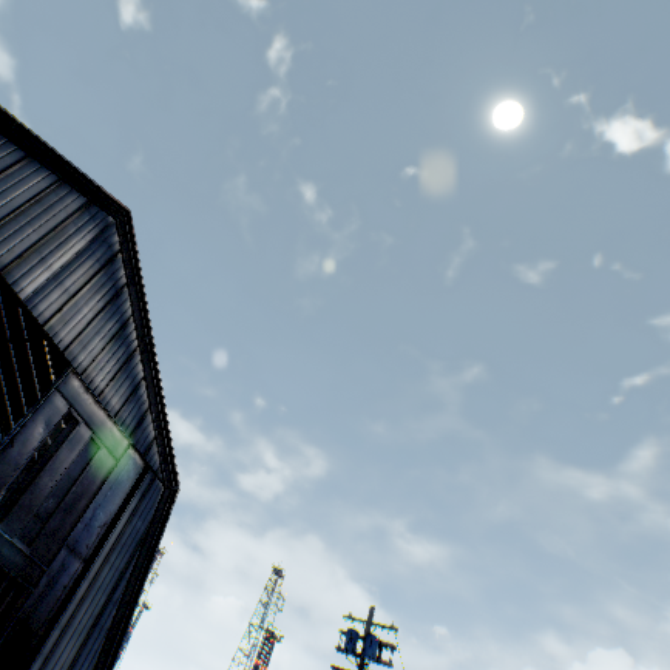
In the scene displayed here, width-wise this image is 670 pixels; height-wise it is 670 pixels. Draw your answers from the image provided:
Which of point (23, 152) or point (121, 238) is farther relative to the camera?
point (121, 238)

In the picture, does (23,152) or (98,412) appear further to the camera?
(98,412)

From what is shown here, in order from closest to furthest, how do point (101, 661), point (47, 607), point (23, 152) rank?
point (23, 152)
point (47, 607)
point (101, 661)

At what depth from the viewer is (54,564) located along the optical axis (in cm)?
1727

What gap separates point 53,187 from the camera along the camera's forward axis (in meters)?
17.1

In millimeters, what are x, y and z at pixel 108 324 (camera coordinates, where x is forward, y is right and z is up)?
(19596, -9604, 442)

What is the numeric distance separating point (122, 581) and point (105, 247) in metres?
13.9

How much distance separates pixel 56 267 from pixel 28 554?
10003 millimetres

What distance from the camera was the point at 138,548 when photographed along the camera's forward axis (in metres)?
21.2

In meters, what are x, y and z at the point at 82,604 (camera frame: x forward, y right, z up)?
(18.45, -9.81, -10.22)

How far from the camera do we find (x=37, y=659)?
1670 centimetres

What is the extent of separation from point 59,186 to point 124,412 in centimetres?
958

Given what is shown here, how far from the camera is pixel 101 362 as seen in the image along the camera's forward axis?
19.2 meters

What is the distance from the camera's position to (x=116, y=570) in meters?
20.0

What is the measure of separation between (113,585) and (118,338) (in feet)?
33.0

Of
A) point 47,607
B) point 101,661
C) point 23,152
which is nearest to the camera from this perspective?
point 23,152

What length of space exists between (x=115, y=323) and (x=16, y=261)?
16.2 feet

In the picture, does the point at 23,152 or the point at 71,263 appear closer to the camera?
the point at 23,152

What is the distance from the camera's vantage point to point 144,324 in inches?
842

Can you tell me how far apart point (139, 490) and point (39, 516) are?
495cm

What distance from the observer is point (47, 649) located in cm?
1704

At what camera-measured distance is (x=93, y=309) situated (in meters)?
18.8

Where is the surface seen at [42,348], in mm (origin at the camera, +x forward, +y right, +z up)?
(24307, -15534, -668)
